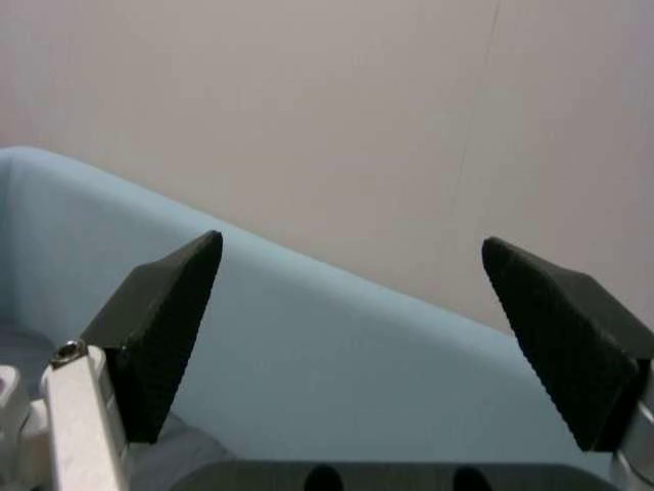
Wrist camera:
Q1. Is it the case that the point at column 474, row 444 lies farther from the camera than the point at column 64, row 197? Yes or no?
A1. no

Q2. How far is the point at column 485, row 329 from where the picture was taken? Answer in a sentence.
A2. It's about 696 mm away.

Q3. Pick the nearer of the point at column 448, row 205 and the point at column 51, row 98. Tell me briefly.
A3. Going with the point at column 448, row 205.

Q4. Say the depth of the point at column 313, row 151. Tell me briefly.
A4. Maybe 862 mm.

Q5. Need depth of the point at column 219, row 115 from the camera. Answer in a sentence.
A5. The camera is 917 mm from the point at column 219, row 115.

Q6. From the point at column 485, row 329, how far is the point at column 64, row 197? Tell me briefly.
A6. Around 1094 mm.

